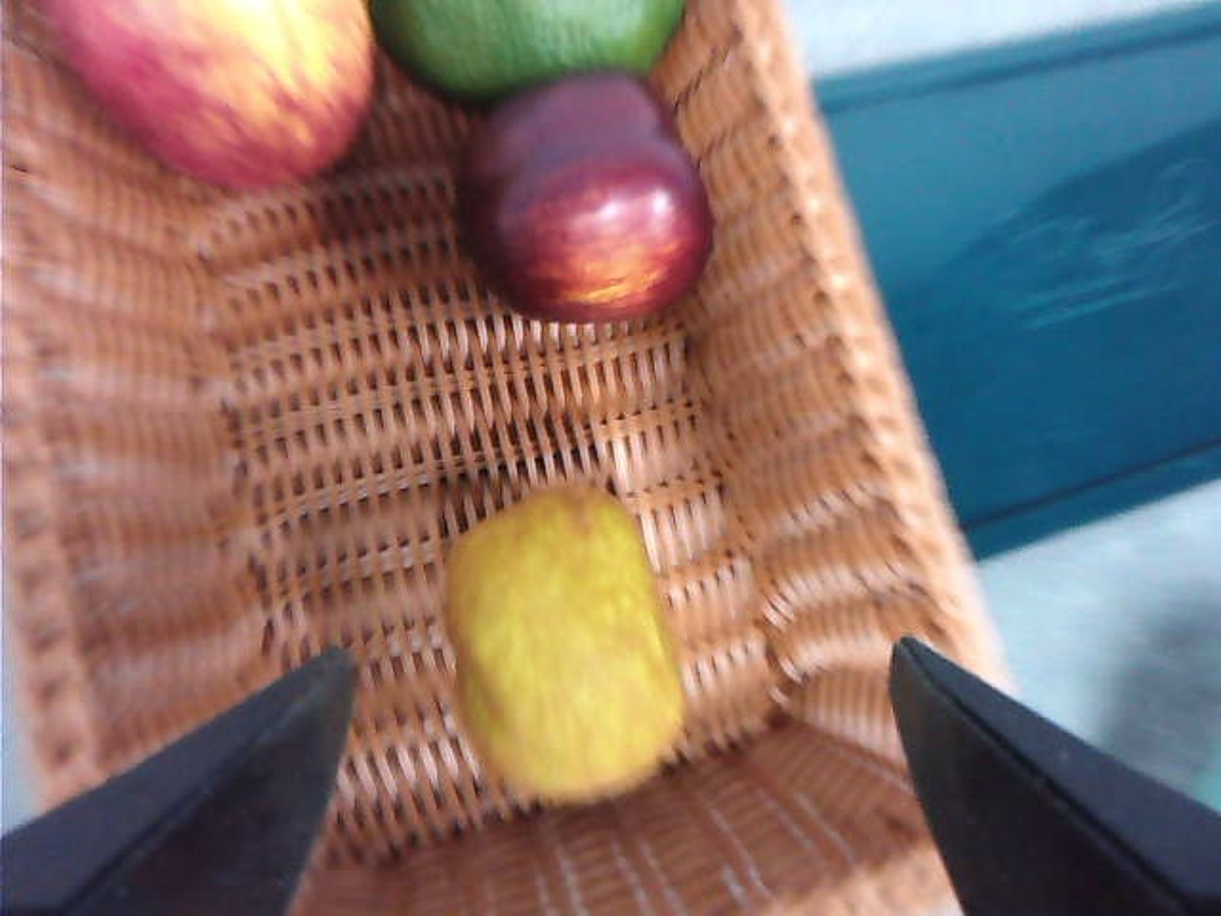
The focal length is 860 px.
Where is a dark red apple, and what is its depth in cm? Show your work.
Location: (588, 197)
Opposite edges: (529, 91), (630, 315)
Span in pixels = sqrt((630 - 529)**2 + (315 - 91)**2) = 246 px
Actual span ~ 6.0 cm
Distance = focal length * actual span / span in pixels = 860 * 6.0 / 246 = 21.0 cm
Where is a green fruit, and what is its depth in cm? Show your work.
Location: (525, 35)
Opposite edges: (390, 51), (662, 51)
Span in pixels = 662 - 390 = 272 px
Actual span ~ 7.3 cm
Distance = focal length * actual span / span in pixels = 860 * 7.3 / 272 = 23.1 cm
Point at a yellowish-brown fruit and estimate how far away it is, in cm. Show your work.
Location: (563, 647)
Opposite edges: (515, 505), (601, 796)
Span in pixels = sqrt((601 - 515)**2 + (796 - 505)**2) = 303 px
Actual span ~ 6.8 cm
Distance = focal length * actual span / span in pixels = 860 * 6.8 / 303 = 19.3 cm
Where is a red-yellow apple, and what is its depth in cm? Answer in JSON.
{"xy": [212, 79], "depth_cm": 19.4}
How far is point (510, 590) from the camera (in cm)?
18.9
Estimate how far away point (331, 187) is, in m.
0.249
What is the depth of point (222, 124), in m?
0.202
